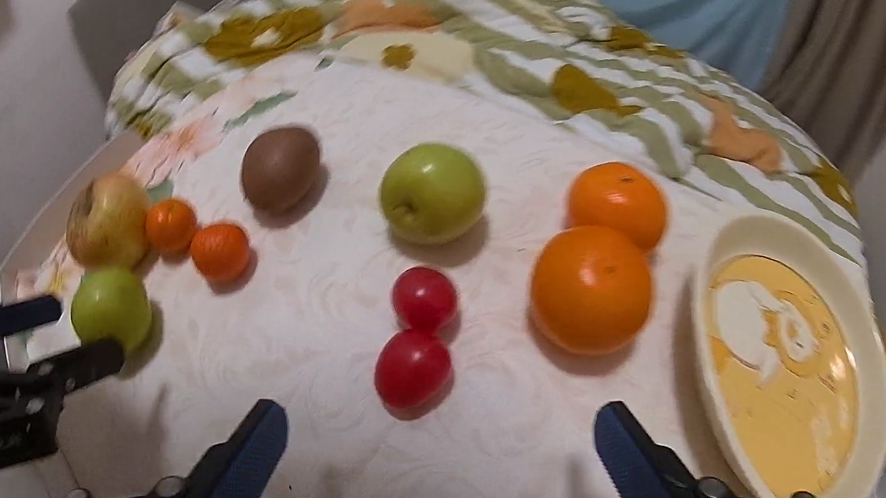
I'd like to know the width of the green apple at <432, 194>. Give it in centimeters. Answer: 5.2
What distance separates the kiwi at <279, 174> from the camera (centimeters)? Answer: 20.0
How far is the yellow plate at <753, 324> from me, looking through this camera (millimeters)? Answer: 173
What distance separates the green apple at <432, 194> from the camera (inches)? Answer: 6.8
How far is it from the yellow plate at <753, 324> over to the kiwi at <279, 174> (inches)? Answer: 11.5
